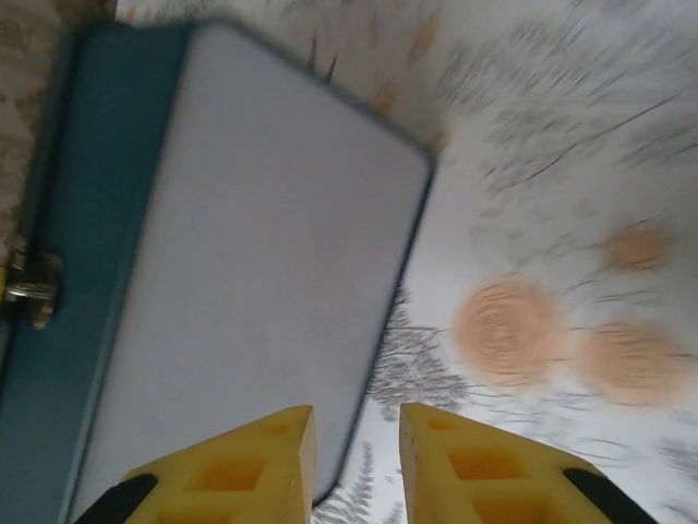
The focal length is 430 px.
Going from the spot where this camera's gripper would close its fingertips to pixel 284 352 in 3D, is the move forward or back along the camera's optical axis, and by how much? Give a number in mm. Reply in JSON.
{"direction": "forward", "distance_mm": 59}

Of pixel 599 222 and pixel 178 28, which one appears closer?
pixel 178 28

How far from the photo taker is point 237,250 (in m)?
0.126

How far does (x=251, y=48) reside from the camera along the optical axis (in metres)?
0.109

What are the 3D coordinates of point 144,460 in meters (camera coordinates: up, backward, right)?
(-0.058, -0.122, -0.060)

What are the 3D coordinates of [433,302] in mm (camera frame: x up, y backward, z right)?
(-18, -186, 35)

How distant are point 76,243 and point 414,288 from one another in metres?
0.130

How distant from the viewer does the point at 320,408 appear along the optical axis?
0.178 metres

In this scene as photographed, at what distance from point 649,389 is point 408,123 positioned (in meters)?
0.145

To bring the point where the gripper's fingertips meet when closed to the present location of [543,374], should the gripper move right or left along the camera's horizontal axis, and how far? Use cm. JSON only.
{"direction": "right", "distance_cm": 6.9}

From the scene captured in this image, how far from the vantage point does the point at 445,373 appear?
0.585 feet

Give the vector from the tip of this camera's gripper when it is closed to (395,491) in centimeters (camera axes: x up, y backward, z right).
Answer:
(-6.6, -9.3, 1.8)

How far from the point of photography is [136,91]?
108 millimetres

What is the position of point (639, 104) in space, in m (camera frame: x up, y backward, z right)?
(0.054, -0.146, 0.100)

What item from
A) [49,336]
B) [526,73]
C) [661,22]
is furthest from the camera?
[526,73]

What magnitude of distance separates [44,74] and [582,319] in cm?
61.8

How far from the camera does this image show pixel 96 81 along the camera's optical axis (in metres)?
0.121

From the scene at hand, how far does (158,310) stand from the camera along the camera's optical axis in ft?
0.371

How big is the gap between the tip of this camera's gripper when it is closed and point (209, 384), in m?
0.060

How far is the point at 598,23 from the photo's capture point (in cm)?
15.7

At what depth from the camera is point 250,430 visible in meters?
0.077

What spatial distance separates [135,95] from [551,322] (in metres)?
0.151

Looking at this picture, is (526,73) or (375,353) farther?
(375,353)

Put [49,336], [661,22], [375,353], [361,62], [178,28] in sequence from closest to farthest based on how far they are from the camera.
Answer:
[178,28] → [49,336] → [661,22] → [375,353] → [361,62]

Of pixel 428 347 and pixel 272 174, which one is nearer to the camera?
pixel 272 174

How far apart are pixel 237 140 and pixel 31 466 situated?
0.111m

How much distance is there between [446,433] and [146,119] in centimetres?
9.9
